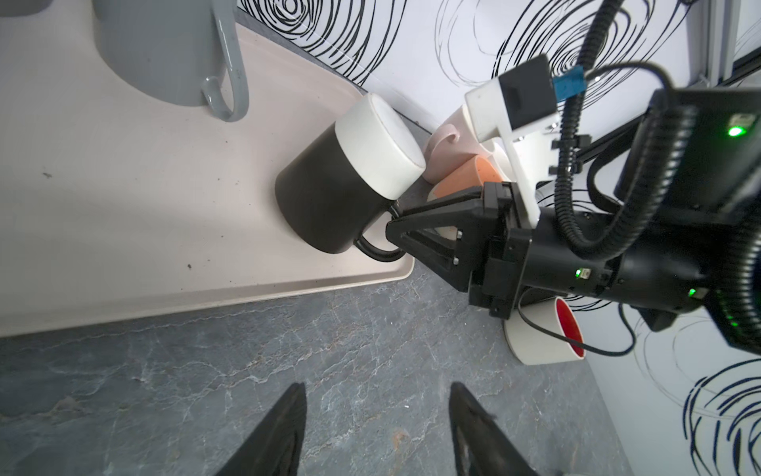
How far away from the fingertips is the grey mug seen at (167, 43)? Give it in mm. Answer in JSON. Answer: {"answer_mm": 242}
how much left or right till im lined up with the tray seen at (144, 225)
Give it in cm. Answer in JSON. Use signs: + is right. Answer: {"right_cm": -15}
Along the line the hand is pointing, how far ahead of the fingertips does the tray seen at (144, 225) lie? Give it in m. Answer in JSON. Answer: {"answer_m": 0.10}
